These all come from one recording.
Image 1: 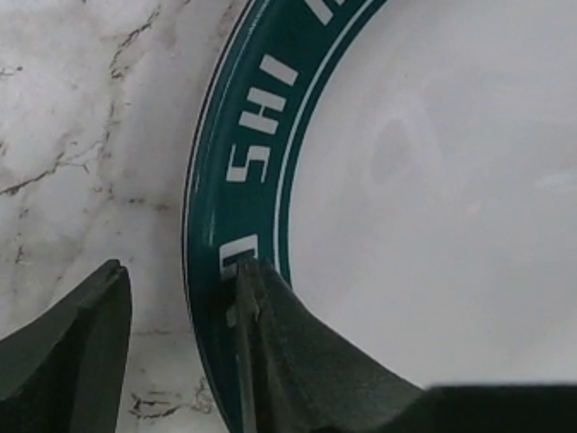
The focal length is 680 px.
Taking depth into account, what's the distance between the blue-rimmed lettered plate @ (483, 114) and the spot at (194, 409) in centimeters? 10.8 cm.
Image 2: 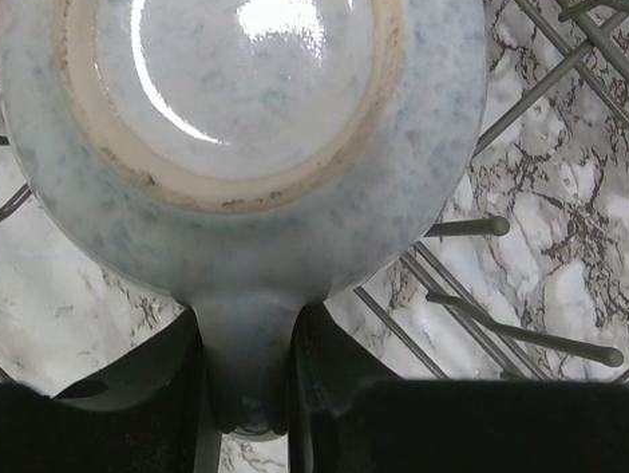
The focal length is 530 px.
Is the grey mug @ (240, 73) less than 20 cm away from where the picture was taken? Yep.
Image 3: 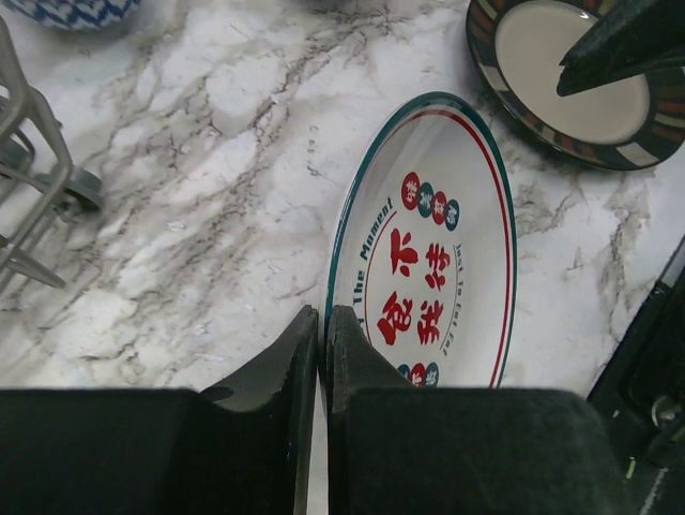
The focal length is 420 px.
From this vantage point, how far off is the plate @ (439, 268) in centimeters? 23.8 cm.
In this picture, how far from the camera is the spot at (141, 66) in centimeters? 29.6 cm.
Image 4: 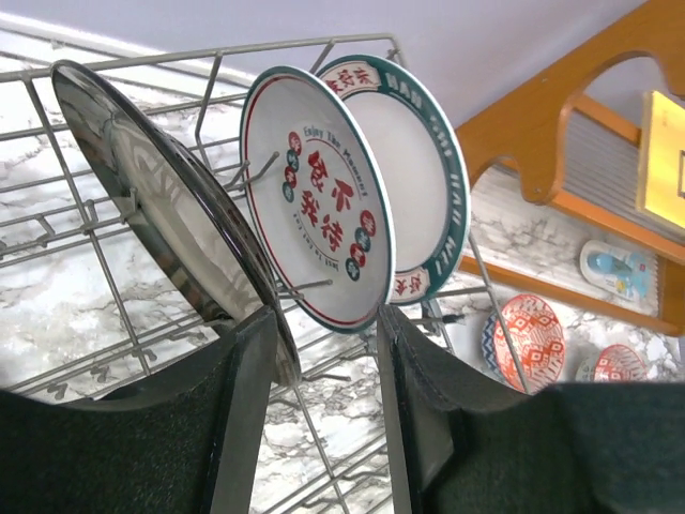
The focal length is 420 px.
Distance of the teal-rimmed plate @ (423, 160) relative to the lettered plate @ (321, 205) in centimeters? 8.2 cm.
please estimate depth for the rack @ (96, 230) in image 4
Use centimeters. 37.1 cm.
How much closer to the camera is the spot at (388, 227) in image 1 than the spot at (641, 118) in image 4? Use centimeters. 31.6 cm.
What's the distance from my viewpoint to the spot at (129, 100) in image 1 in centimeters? 15.8 cm.
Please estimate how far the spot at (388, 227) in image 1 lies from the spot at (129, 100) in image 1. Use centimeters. 7.3 cm.
